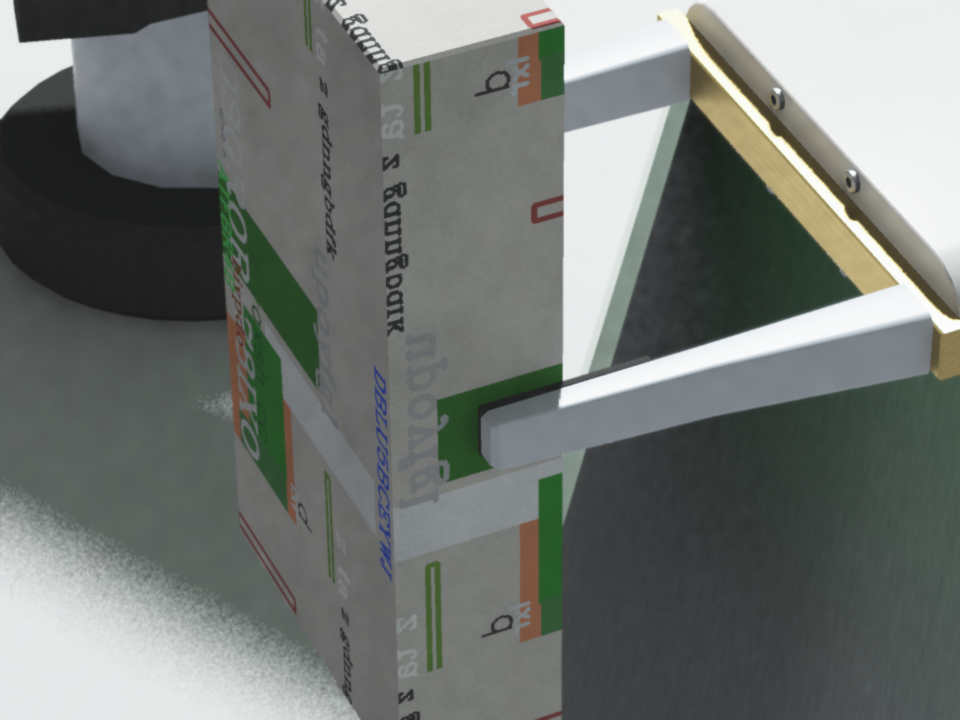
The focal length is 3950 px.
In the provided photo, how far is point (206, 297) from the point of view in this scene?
1272mm

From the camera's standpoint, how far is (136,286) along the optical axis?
1.27 meters

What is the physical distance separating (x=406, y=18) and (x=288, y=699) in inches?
15.59

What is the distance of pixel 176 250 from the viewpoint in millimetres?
1262

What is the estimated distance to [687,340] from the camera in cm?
262.1

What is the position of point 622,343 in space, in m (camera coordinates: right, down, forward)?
(0.094, -0.011, 2.619)

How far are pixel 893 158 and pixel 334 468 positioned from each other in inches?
5.35

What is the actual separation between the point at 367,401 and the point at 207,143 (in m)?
0.49

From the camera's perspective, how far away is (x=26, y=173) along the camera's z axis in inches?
50.96

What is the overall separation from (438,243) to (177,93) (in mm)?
518

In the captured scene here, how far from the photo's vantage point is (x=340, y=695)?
110.5 cm

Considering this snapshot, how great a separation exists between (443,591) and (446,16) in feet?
0.44

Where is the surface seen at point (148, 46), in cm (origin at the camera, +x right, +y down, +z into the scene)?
(-10.6, -10.0, 125.9)

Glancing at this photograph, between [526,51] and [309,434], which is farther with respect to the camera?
[309,434]

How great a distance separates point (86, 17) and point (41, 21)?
1.4cm

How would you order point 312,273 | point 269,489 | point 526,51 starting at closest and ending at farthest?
point 526,51 → point 312,273 → point 269,489

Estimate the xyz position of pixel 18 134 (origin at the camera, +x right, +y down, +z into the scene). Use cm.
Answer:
(-15.4, -7.5, 131.8)

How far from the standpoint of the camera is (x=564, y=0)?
1.48m

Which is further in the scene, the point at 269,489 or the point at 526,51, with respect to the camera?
the point at 269,489

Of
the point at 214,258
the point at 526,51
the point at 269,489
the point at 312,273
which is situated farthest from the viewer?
the point at 214,258

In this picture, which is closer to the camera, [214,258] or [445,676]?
[445,676]

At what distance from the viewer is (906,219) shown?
0.82 meters

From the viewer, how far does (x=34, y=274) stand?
129.5cm
